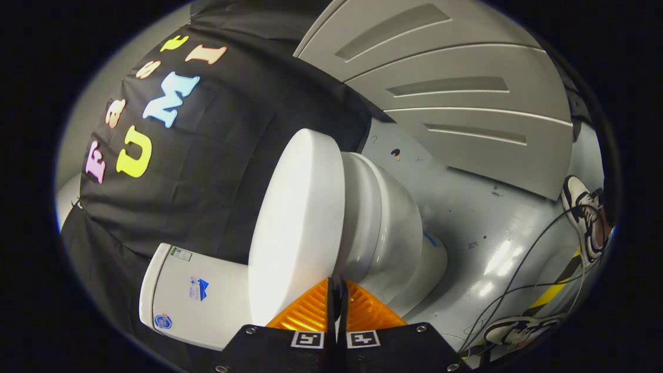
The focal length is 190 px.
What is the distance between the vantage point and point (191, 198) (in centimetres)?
86.0

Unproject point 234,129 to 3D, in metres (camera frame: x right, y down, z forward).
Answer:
(-0.499, -0.343, 0.875)

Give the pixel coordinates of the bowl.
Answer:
(402, 245)

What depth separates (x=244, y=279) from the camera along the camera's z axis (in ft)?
1.427

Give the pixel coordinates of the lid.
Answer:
(295, 227)

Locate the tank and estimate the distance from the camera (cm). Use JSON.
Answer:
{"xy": [193, 292], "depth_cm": 29.5}

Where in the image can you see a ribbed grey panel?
[458,91]

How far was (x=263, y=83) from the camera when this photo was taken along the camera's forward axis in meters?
0.860

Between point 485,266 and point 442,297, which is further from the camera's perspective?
point 442,297

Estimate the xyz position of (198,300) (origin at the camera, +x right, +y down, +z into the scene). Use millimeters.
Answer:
(-311, 289, 284)

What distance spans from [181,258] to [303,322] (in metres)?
0.508

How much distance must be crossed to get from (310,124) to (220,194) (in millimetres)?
656

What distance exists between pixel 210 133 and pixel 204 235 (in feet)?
2.147

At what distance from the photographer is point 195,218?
0.886m

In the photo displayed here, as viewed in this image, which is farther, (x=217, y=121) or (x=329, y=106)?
(x=329, y=106)

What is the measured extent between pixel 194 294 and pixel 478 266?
65.4 centimetres

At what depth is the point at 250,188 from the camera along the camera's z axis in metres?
0.979

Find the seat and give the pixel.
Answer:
[363,215]

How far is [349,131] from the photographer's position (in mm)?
1134

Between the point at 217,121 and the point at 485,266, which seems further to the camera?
the point at 217,121

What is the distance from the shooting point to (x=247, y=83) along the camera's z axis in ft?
2.718

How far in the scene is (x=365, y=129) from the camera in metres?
1.176

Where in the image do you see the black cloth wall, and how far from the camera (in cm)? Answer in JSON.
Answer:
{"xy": [222, 157], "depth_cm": 88.2}
